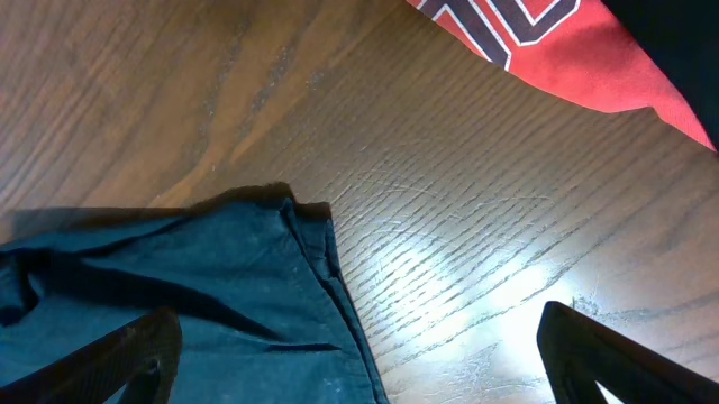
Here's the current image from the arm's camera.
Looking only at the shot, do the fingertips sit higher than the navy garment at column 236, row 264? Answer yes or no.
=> no
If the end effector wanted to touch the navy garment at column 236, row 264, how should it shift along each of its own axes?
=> left: 75 mm, then down: 58 mm, then forward: 116 mm
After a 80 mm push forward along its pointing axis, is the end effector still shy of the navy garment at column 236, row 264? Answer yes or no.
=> yes
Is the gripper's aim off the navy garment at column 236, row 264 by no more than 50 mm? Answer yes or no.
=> no
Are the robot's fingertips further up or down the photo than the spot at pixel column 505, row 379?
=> up
